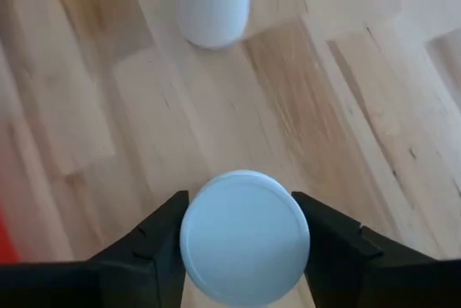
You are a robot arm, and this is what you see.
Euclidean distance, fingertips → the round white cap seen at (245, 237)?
1.4 inches
